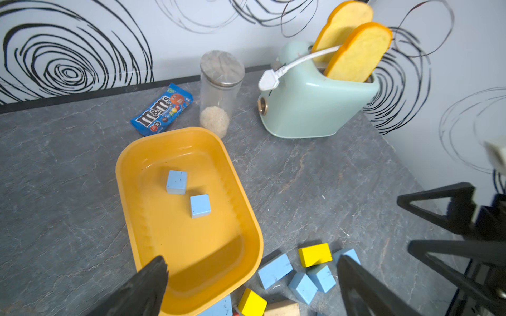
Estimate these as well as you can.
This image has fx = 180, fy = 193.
1. How much more must the gripper move forward for its fingers to be level with the light-blue cube located at x=319, y=273 in meters?
0.128
2. How much more must the gripper move forward for its fingers to be level with the blue cube located at x=199, y=201 in meters?
0.172
3. How much more must the gripper move forward for its fingers to be level with the blue block located at x=276, y=268 in meters?
0.131
4. How much more must the gripper move forward for its fingers to be level with the blue candy packet located at x=162, y=112 in meters?
0.311
5. Operator question: how far should I jog the arm left/right and up/down to center on the light-blue cube located at x=319, y=273 in meters? Count left and down as positive.
-0.117, 0.218
